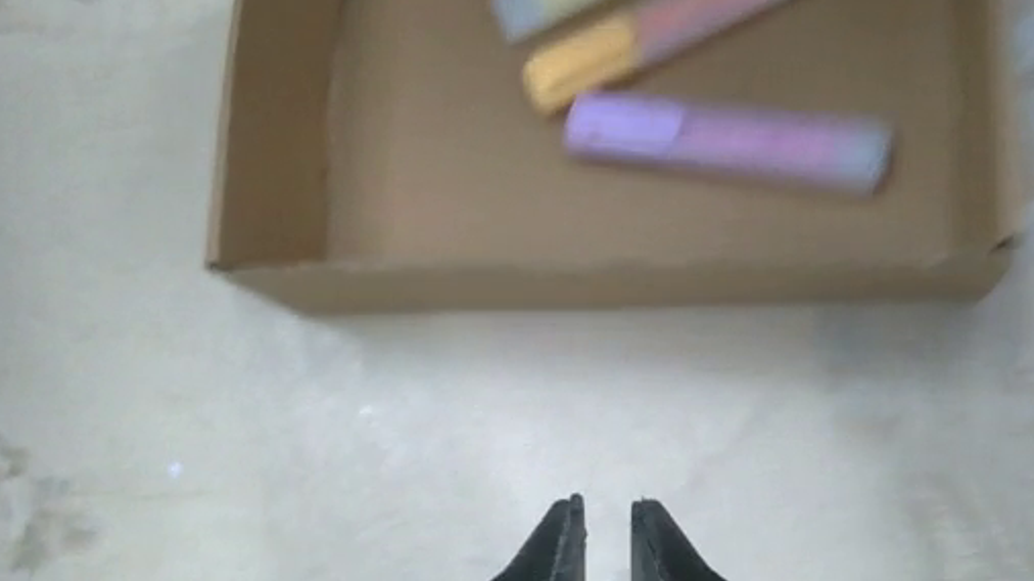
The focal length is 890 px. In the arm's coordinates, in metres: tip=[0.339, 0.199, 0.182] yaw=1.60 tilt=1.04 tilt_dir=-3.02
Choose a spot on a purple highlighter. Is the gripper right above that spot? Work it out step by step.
Purple highlighter: pixel (800, 148)
Going straight down, the gripper lands at: (684, 513)
Error right in the picture: about 0.044 m
Error up in the picture: about 0.129 m
Picture right, in the arm's axes = (cos(yaw), sin(yaw)) = (cos(1.60), sin(1.60)) = (-0.029, 1.000)
Picture up, in the arm's axes = (-sin(yaw), cos(yaw)) = (-1.000, -0.029)
Move = error right * picture right + error up * picture up = 0.044 * (-0.029, 1.000) + 0.129 * (-1.000, -0.029) = (-0.130, 0.040) m
New position = tip + move = (0.339, 0.199) + (-0.130, 0.040) = (0.209, 0.239) m
Length of the move = sqrt((-0.130)^2 + 0.040^2) = 0.136 m
Lined up (within 0.02 m)? 0.136 >= 0.02, so no
